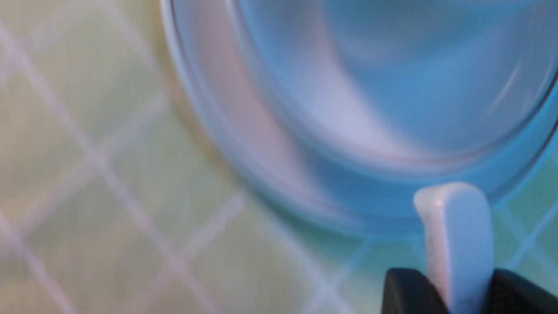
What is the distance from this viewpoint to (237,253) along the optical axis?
19.0cm

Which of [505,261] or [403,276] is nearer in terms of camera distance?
[403,276]

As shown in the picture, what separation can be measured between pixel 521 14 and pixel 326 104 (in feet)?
0.306

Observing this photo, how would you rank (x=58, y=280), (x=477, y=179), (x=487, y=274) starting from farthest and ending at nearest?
(x=477, y=179) → (x=58, y=280) → (x=487, y=274)

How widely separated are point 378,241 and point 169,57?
11.1cm

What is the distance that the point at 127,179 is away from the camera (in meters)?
0.188

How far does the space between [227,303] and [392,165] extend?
0.081 meters

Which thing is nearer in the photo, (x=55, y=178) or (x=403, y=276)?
(x=403, y=276)

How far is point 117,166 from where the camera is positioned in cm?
18.8

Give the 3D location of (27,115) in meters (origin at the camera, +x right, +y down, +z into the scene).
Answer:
(-0.093, -0.015, 0.185)

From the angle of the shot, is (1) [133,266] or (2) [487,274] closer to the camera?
(2) [487,274]

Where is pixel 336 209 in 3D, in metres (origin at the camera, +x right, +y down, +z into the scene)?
(0.022, 0.020, 0.196)

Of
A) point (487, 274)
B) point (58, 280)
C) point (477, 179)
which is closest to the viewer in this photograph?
point (487, 274)

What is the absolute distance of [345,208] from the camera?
0.196 m

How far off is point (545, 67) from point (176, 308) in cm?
17.6

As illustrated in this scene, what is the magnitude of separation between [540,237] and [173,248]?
15.3 cm

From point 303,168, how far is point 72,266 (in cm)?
9.2

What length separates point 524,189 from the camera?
218 mm

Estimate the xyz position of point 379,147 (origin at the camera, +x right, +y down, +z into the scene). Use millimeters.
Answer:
(38, -4, 191)

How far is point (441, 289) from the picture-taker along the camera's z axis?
0.345 feet

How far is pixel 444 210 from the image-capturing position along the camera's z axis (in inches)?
4.36

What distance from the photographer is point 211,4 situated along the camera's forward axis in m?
0.194

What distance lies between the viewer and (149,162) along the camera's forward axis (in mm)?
190
